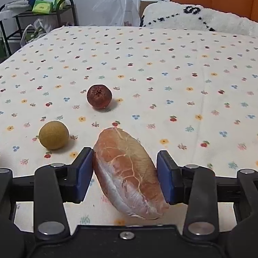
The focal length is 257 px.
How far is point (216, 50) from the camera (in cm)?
36.5
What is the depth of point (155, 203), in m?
0.107
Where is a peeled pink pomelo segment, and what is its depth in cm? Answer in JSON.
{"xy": [129, 171], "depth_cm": 11.8}
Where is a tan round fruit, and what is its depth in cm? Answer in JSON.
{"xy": [53, 135], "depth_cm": 22.0}
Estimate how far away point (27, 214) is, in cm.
17.2
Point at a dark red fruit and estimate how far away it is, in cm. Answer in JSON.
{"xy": [98, 96], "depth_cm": 26.5}
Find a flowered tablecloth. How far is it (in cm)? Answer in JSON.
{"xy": [188, 72], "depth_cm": 32.0}
